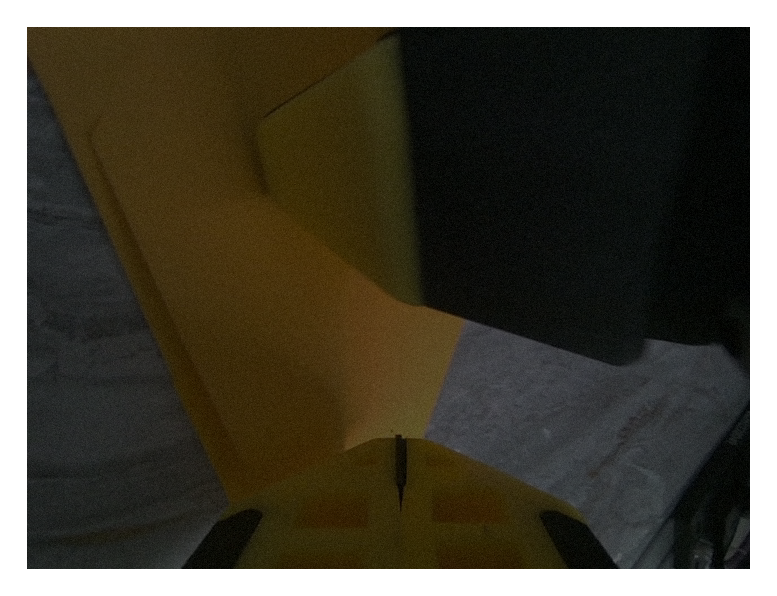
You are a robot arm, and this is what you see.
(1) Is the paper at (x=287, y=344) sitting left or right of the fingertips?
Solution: left
